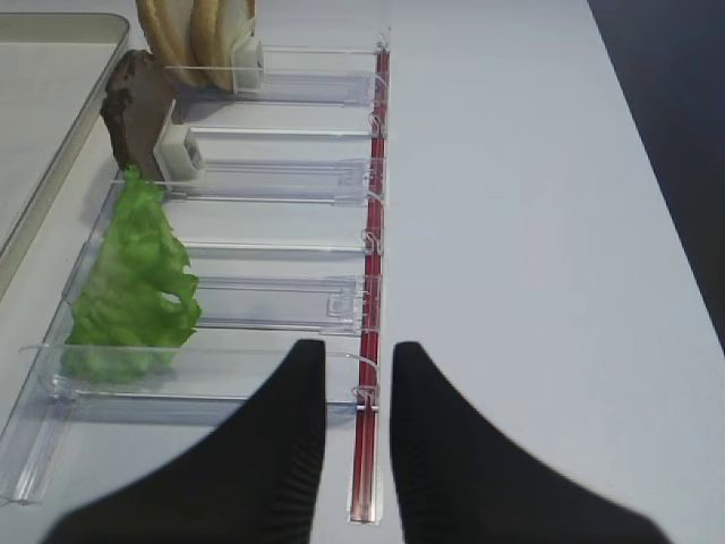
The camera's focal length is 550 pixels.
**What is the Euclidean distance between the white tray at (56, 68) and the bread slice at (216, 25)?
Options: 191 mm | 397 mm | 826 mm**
191 mm

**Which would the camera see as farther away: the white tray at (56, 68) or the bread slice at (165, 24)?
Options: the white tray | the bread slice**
the white tray

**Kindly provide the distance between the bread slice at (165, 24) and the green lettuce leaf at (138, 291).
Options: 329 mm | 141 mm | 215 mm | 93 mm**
215 mm

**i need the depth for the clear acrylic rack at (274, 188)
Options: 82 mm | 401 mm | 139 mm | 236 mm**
401 mm

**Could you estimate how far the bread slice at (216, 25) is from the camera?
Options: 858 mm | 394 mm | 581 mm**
394 mm

